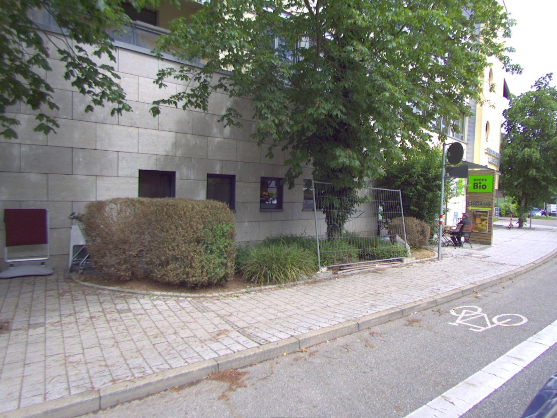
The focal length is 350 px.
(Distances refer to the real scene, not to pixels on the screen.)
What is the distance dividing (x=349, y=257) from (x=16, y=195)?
673 centimetres

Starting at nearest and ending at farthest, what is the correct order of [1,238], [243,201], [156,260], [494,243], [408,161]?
1. [156,260]
2. [1,238]
3. [243,201]
4. [408,161]
5. [494,243]

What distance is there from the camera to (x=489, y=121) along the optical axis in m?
21.7

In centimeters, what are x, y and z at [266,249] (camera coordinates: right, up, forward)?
(-24, -80, 706)

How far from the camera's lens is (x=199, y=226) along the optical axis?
5484mm

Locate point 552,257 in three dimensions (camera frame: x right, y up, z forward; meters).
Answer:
(8.71, -1.50, 10.85)

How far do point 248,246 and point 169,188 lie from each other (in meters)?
2.33

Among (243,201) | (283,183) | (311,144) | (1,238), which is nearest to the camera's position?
(1,238)

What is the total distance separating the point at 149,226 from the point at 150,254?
0.45 metres

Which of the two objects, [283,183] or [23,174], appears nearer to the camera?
[23,174]

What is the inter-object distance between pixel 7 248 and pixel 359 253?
6.93 metres

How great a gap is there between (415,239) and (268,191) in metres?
5.00

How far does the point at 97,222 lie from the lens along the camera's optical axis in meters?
5.50

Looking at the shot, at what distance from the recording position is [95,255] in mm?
5656

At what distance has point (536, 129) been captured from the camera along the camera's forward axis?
77.3ft

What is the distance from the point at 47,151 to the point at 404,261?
27.2 ft

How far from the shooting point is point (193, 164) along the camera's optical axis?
26.6 feet

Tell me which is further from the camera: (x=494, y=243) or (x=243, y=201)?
(x=494, y=243)

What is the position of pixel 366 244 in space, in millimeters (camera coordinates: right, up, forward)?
(2515, -964, 9880)

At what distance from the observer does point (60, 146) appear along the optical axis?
664 centimetres

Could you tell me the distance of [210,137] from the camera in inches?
327

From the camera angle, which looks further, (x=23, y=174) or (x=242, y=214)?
(x=242, y=214)

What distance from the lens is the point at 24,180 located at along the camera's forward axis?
6.40 meters
